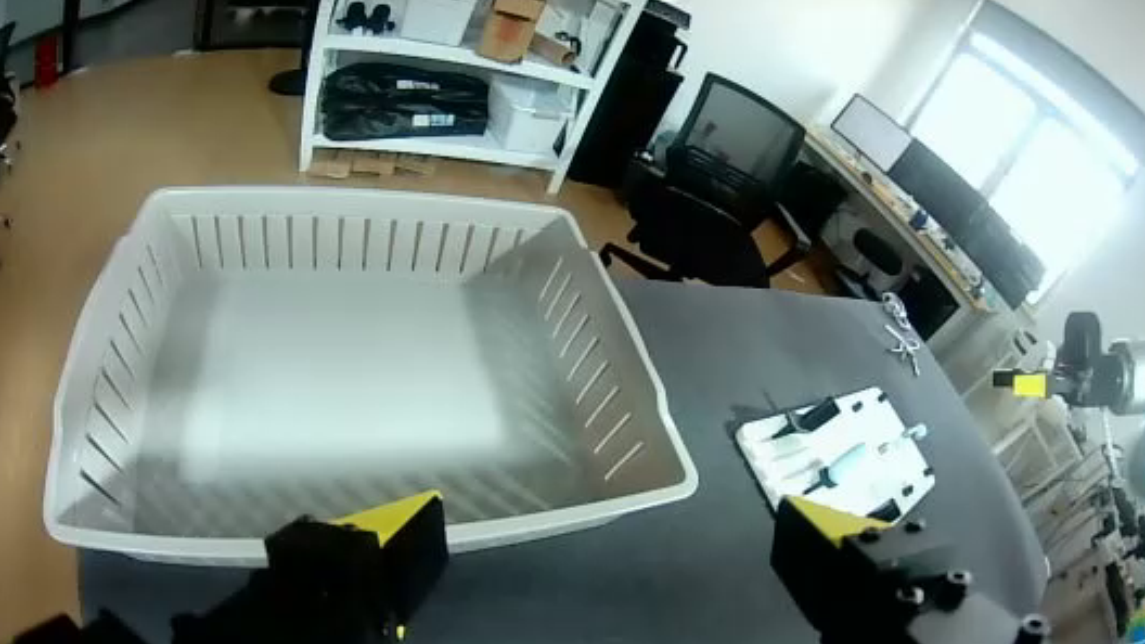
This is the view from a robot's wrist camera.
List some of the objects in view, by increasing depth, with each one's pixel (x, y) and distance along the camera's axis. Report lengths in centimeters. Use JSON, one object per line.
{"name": "white plastic basket", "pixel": [243, 363], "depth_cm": 22.9}
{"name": "white tool tray", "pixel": [896, 473], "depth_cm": 43.0}
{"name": "white metal shelf", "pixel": [341, 42], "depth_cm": 113.9}
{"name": "black office chair", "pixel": [721, 178], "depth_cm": 153.2}
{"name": "white storage bin", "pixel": [523, 113], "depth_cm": 172.3}
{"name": "white metal shelf", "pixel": [482, 148], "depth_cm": 177.8}
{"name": "black office chair", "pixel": [883, 259], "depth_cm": 190.0}
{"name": "computer monitor", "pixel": [929, 181], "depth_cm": 209.6}
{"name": "computer monitor", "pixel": [859, 122], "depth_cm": 243.1}

